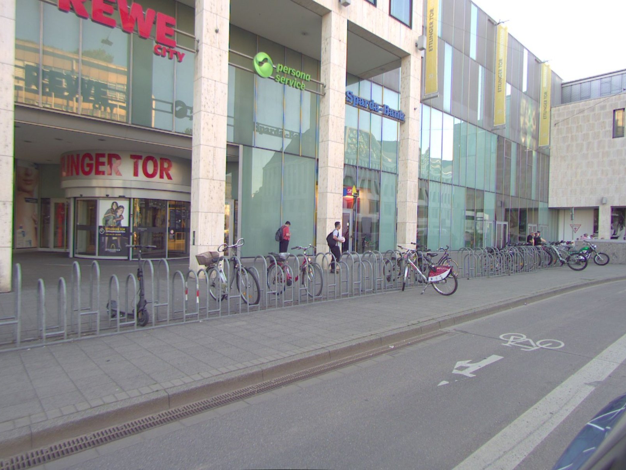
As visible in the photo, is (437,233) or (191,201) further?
(437,233)

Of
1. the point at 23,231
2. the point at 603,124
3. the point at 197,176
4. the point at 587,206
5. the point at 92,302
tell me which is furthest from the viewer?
the point at 587,206

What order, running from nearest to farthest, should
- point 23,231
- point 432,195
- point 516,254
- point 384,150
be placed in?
1. point 516,254
2. point 23,231
3. point 384,150
4. point 432,195

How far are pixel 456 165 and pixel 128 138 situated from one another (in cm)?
2164

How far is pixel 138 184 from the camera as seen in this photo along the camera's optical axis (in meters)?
14.7

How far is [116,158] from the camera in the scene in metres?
14.4

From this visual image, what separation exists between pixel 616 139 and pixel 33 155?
1771 inches

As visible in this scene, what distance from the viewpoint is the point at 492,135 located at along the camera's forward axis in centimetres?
3094

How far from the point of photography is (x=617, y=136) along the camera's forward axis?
121 feet

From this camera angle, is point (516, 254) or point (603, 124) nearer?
point (516, 254)

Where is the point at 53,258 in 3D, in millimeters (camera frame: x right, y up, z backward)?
(-9886, -862, -14154)

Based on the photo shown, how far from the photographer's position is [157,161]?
49.3 ft

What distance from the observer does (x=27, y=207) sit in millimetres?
17609

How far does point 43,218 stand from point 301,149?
13.4 meters

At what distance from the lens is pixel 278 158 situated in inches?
658

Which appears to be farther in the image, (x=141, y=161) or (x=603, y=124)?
(x=603, y=124)

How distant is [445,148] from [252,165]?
1552 centimetres

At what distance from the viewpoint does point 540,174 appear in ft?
136

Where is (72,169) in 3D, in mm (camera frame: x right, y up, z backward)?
(-9470, 2483, -14685)

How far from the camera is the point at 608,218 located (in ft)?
123

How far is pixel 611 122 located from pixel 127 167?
41777 mm

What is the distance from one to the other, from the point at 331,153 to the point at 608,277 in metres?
10.0

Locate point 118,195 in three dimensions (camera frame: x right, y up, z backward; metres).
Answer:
(-7.59, 1.49, -14.66)
